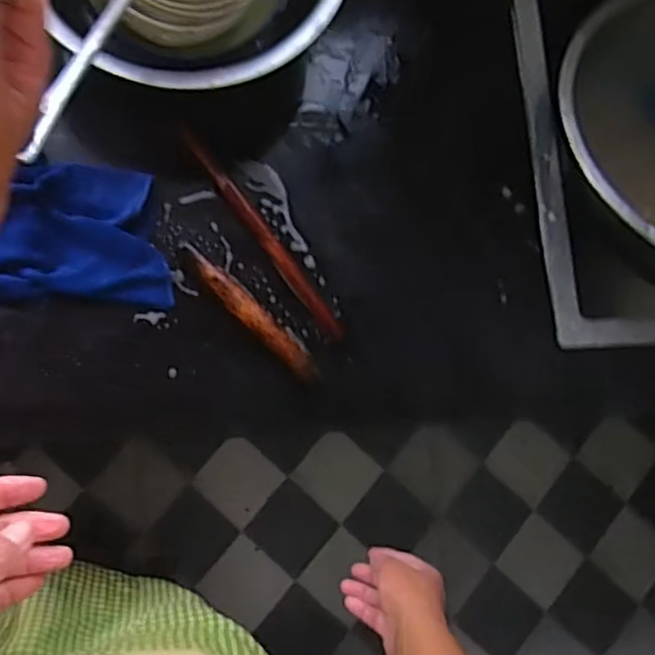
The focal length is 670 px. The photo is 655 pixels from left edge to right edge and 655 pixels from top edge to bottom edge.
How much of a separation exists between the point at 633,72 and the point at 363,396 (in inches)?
30.78

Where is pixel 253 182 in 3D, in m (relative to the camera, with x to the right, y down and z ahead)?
(-0.074, -0.140, 0.647)

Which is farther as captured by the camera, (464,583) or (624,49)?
(464,583)

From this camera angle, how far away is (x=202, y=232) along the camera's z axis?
0.62m

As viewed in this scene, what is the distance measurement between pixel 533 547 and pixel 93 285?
115.9cm

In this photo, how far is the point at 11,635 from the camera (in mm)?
630

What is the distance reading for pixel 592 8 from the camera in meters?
0.76

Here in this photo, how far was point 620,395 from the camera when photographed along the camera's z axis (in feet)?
4.90

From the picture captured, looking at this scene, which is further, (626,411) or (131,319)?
(626,411)

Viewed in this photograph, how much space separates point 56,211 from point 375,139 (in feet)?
1.06

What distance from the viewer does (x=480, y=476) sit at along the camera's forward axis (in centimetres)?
146.4

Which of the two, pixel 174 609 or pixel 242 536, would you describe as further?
pixel 242 536

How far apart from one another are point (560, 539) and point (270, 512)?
58.6 centimetres

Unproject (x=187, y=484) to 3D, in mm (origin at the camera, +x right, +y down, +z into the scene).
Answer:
(-281, 312, 1309)

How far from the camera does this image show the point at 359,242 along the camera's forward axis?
0.67 m

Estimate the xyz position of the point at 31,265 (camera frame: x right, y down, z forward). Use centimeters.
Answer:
(-26.2, -5.5, 56.2)

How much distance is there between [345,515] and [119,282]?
92.1 cm

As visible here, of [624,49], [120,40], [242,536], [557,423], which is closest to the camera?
[120,40]

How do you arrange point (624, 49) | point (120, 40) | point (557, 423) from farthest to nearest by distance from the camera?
1. point (557, 423)
2. point (624, 49)
3. point (120, 40)

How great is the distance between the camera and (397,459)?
143.2cm

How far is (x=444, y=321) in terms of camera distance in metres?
1.40

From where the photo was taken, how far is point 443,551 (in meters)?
1.39

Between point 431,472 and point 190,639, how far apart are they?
3.016 ft
